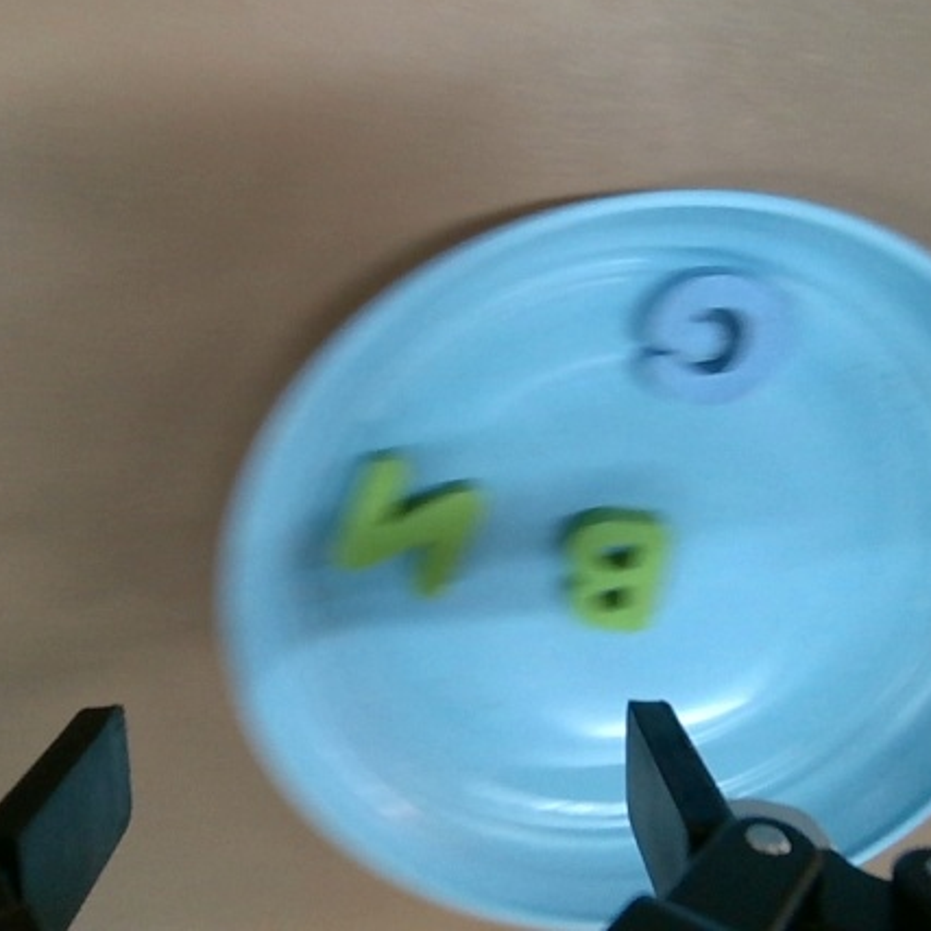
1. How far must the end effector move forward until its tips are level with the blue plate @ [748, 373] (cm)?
3.7 cm
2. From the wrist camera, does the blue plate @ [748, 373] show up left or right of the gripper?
right
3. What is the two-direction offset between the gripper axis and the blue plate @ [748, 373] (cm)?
8.4 cm to the right; 6.4 cm up
